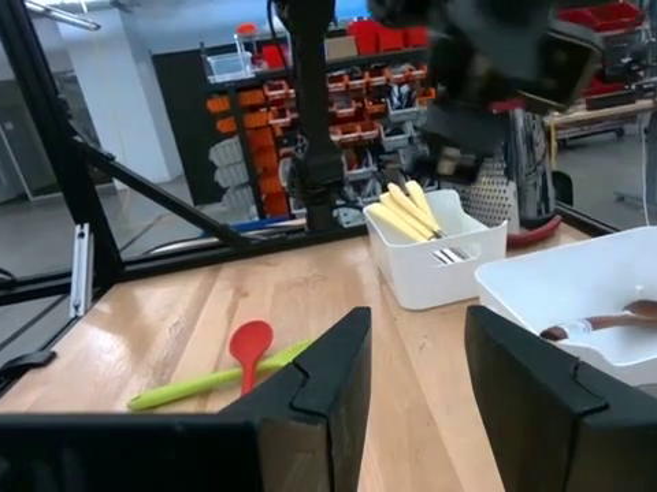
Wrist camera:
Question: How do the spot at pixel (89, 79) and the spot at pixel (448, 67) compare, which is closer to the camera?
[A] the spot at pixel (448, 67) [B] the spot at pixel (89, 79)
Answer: A

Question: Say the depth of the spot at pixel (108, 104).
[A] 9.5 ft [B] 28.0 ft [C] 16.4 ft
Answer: C

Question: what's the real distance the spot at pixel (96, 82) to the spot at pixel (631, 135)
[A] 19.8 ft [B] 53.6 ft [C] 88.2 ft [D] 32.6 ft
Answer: A

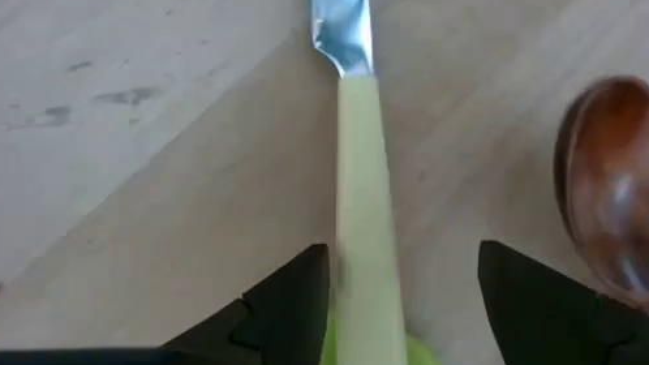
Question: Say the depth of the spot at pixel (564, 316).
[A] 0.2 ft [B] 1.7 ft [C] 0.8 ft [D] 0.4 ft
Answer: A

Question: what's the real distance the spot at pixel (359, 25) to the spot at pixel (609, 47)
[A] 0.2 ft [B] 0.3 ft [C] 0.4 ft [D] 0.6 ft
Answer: B

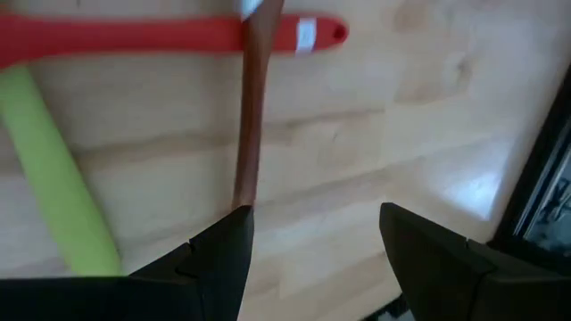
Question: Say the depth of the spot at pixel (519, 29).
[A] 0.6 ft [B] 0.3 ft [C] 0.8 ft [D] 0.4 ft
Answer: C

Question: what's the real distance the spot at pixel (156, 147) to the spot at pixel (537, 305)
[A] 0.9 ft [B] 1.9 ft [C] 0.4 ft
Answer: C

